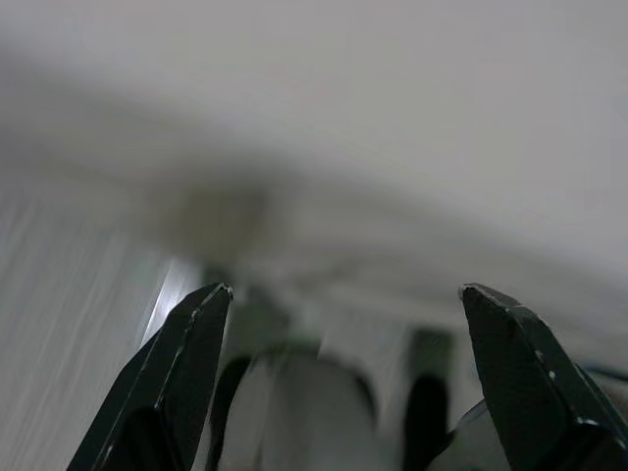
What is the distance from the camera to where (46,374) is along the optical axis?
50.1 cm

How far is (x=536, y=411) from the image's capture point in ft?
0.242

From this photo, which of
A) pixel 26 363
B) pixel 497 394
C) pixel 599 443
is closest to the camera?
pixel 599 443

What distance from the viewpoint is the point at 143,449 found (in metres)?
0.068

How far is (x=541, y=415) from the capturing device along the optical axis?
0.072 m

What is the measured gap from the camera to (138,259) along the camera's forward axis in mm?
548

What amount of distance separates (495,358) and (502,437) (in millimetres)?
16

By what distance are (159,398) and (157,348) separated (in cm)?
1.2

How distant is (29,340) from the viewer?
0.501 metres

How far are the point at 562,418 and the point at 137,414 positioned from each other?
71 mm

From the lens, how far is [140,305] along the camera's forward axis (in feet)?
1.775

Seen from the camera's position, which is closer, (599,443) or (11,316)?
(599,443)

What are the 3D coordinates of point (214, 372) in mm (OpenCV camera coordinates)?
(-25, 34, 97)

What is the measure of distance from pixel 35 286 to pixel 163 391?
1.828 feet

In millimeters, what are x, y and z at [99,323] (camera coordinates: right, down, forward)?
(-289, 117, 525)

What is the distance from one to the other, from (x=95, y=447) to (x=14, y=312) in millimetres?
566

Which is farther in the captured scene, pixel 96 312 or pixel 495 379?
pixel 96 312

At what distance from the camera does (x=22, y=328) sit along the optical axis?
19.71 inches

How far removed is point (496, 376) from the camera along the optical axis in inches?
3.54

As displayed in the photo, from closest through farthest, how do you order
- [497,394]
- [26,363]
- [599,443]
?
[599,443], [497,394], [26,363]

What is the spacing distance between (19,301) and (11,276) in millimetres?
34

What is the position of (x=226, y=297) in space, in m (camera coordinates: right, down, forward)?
(-0.025, 0.017, 0.108)

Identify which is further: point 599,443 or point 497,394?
point 497,394
